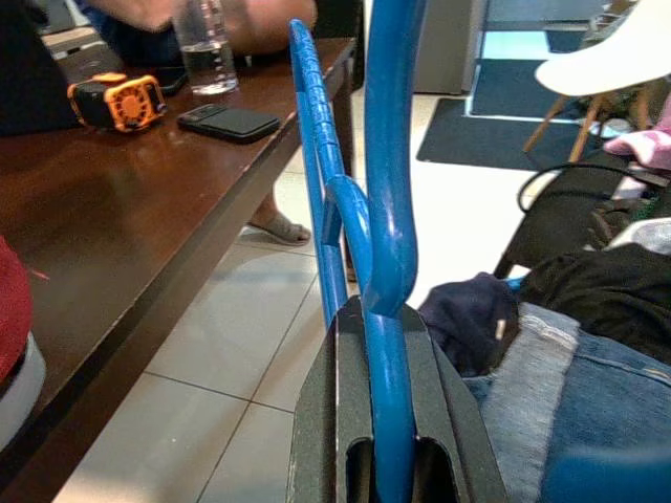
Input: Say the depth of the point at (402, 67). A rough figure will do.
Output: 64 millimetres
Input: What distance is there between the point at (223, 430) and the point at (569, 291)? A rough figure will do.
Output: 876 millimetres
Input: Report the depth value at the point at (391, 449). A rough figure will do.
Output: 66 millimetres
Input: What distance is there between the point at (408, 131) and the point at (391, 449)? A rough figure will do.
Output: 51 millimetres
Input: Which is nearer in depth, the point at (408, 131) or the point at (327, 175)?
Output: The point at (408, 131)
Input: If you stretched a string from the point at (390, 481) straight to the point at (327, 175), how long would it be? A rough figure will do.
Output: 89 millimetres
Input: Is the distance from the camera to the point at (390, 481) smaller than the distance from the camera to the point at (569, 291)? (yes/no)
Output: Yes
